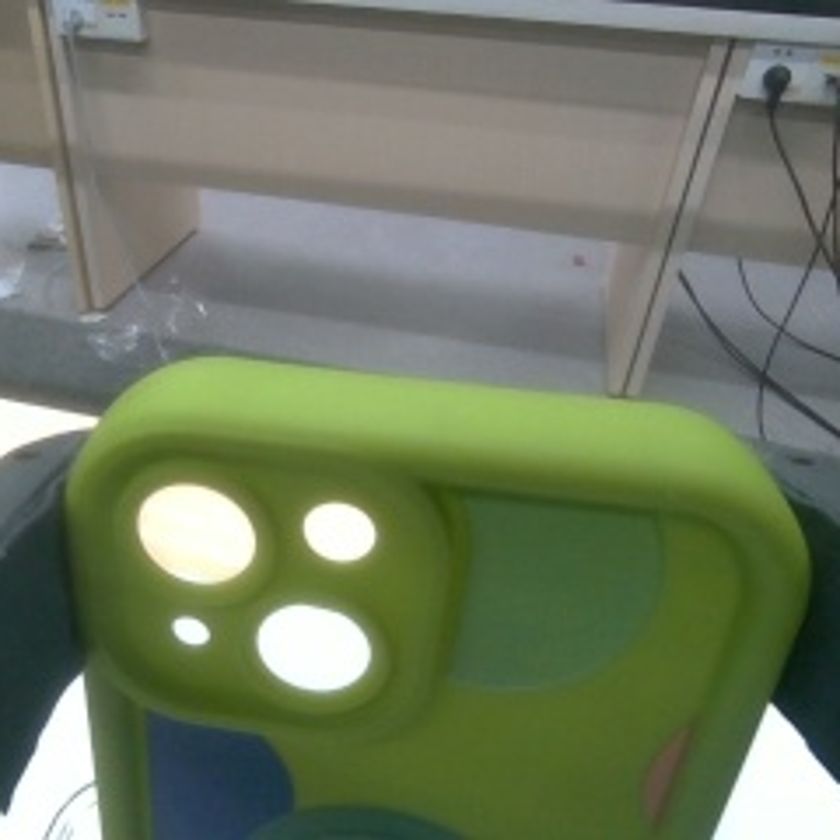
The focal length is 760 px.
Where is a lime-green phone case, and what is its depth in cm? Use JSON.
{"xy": [446, 589], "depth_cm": 7.9}
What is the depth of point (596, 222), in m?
1.386
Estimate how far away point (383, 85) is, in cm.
134.5
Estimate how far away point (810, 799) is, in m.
0.211
